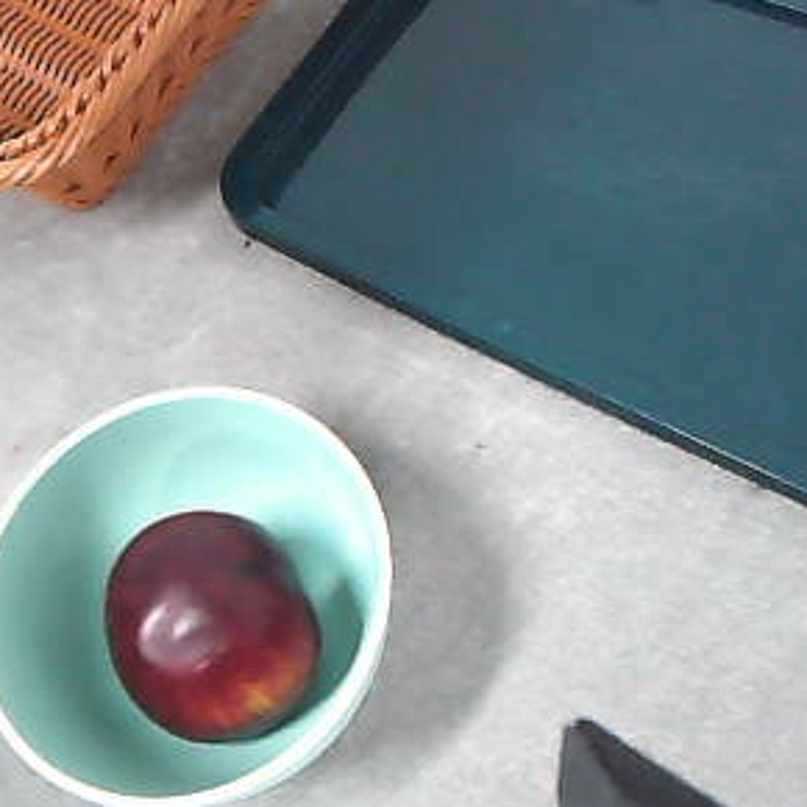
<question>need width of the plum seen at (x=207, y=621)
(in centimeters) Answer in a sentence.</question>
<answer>The estimated width of the plum seen at (x=207, y=621) is 5.5 centimeters.</answer>
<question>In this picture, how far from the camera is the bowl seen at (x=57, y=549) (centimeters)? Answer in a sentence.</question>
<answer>Along the camera's viewing axis, the bowl seen at (x=57, y=549) is 39.2 centimeters out.</answer>
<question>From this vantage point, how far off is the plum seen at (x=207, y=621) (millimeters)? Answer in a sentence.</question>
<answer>Measured from the camera, the plum seen at (x=207, y=621) is 334 millimeters away.</answer>
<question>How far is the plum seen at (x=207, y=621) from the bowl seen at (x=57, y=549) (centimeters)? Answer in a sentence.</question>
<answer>The distance separating the plum seen at (x=207, y=621) and the bowl seen at (x=57, y=549) is roughly 7.8 centimeters.</answer>
